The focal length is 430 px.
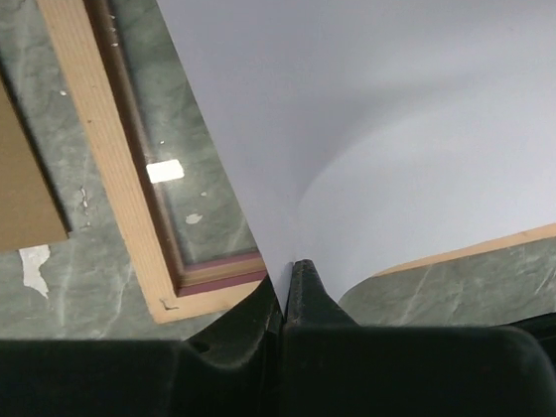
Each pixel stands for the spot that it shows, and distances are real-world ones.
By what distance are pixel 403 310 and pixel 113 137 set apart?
20.8 centimetres

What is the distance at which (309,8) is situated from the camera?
18.5 centimetres

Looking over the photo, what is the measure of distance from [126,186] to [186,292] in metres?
0.07

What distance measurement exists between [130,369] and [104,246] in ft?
0.69

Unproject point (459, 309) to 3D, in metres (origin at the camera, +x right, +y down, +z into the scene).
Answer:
(0.129, 0.072, 0.295)

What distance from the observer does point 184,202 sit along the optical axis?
224 mm

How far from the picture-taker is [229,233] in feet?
0.78

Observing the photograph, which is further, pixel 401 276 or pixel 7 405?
pixel 401 276

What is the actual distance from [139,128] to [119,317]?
113mm

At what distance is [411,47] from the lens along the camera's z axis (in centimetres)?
19.8

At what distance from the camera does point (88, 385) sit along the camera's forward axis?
0.105 feet

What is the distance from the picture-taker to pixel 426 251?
10.11 inches

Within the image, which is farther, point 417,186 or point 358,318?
point 358,318

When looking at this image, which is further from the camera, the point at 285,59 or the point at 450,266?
the point at 450,266

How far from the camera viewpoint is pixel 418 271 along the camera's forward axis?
0.27 metres

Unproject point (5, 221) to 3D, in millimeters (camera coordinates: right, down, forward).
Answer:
(-126, 6, 210)

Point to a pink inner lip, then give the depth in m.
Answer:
(226, 278), 0.235 m

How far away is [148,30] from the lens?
185 millimetres
